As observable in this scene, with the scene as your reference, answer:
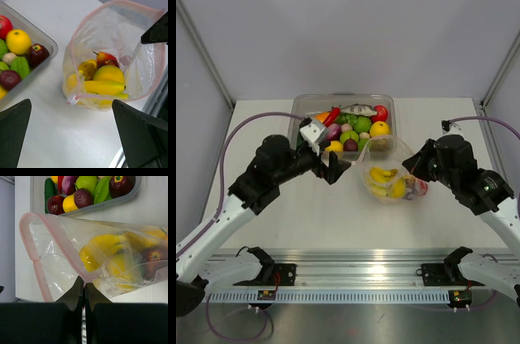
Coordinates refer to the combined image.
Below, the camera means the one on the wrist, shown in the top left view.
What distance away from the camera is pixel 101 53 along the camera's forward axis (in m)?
0.361

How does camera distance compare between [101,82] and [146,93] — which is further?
[101,82]

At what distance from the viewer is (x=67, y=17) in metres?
0.599

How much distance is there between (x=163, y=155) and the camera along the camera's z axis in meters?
0.070

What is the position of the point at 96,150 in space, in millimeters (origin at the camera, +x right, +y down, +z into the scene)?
(39, 197, 414)

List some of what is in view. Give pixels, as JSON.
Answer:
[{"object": "bag", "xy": [113, 52]}]

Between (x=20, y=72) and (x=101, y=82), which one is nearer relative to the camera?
(x=101, y=82)

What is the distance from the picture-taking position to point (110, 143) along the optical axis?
0.429 meters

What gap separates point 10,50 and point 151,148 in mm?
485

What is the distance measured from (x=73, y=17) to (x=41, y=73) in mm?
299

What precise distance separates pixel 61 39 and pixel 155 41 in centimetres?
40.1

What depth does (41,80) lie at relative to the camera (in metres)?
0.465

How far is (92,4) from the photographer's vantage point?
65.9cm

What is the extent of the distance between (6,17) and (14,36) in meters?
0.112

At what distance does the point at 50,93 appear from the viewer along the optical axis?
0.454 meters

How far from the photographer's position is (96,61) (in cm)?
38.5

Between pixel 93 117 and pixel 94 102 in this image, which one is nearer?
pixel 94 102

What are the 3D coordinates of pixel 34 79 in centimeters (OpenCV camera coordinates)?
(-16.9, -1.6, 46.1)
